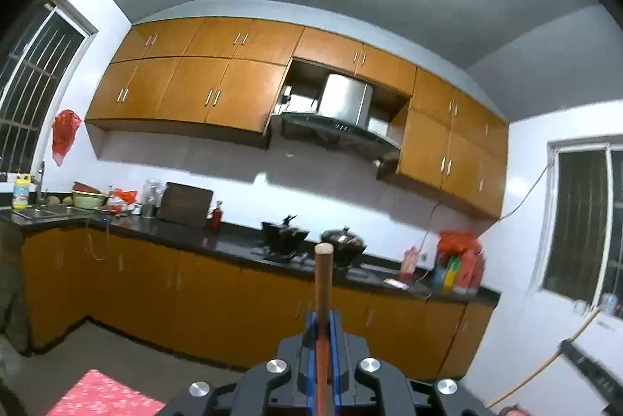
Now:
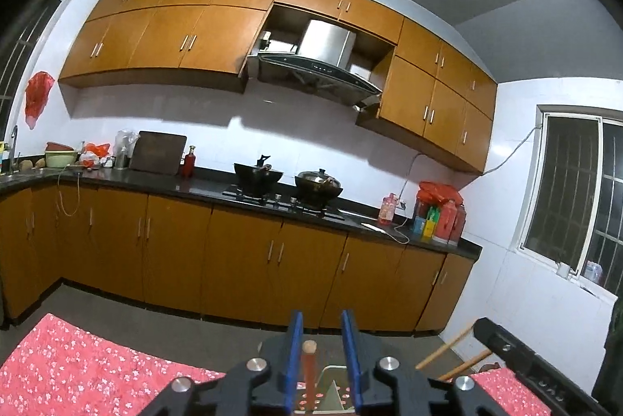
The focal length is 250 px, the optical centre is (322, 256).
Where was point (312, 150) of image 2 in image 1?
[335, 207]
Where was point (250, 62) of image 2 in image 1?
[273, 120]
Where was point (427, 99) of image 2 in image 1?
[443, 150]
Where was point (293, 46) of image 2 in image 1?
[313, 101]
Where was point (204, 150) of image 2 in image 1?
[229, 203]
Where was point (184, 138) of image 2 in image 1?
[211, 193]
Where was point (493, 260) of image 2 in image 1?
[513, 305]
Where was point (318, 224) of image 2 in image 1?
[343, 283]
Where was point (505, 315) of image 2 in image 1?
[524, 358]
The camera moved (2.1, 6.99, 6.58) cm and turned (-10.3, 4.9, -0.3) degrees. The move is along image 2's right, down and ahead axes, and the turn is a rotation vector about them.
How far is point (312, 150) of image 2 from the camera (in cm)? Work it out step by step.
Same point in image 1: (335, 207)
Lens distortion: too large to triangulate
Estimated depth ≈ 172.9 cm
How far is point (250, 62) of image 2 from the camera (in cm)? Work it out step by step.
Same point in image 1: (273, 120)
Lens distortion: too large to triangulate
Estimated depth ≈ 113.4 cm
